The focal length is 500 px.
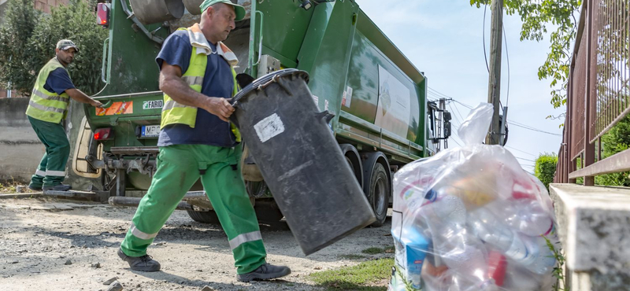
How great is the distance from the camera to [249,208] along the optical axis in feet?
9.31

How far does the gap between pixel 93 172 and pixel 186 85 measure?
10.2ft

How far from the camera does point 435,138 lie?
9.66 metres

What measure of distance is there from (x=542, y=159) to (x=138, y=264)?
12733 mm

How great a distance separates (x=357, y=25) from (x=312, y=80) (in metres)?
1.40

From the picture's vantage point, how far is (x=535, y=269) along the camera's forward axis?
152 centimetres

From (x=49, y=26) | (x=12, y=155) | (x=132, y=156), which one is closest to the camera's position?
(x=132, y=156)

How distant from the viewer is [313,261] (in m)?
3.58

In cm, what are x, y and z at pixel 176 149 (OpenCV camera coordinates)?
(-79, 2, 284)

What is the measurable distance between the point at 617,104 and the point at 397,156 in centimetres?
594

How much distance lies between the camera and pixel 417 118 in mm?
8602

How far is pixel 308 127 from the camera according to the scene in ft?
7.98

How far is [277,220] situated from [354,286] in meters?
3.70

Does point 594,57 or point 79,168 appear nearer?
point 594,57

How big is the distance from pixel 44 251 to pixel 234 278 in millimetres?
1634

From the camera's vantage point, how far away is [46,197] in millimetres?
7559

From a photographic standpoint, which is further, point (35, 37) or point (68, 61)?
point (35, 37)

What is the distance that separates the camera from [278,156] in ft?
7.91

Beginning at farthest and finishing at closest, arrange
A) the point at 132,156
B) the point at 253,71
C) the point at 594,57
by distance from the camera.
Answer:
the point at 132,156 > the point at 253,71 > the point at 594,57

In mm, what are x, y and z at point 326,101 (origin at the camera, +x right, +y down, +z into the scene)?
(111, -433, 4848)

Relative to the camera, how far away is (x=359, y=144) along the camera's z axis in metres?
5.98

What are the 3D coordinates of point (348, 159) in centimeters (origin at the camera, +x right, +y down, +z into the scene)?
(36, 15, 533)

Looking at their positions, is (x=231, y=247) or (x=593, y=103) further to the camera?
(x=231, y=247)
